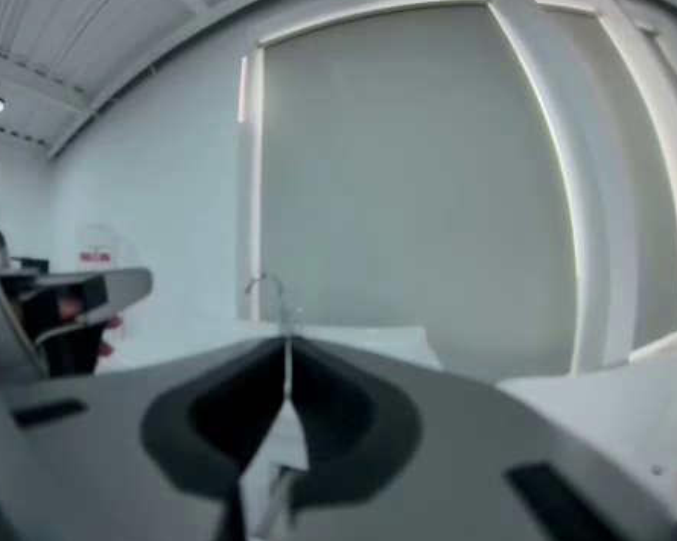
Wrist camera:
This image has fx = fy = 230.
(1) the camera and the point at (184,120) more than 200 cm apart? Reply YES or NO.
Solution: NO
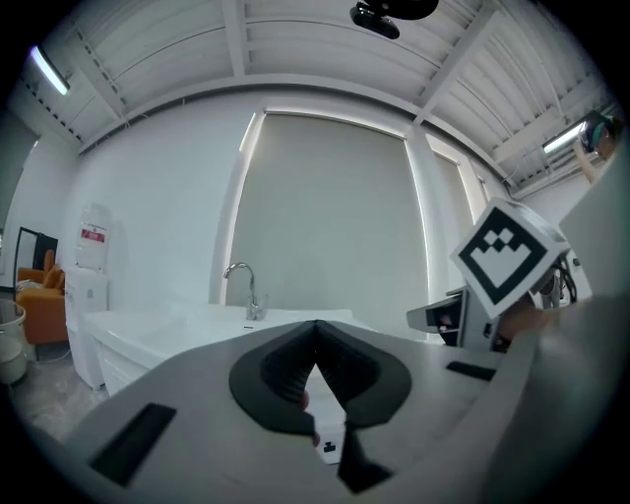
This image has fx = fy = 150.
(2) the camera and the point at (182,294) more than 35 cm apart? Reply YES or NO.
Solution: YES
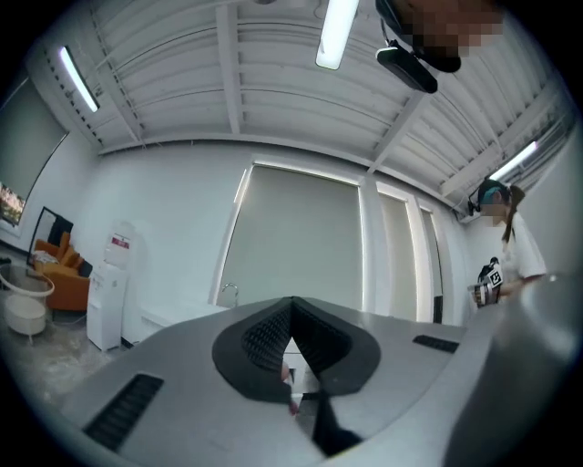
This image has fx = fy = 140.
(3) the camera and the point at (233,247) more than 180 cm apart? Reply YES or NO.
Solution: NO
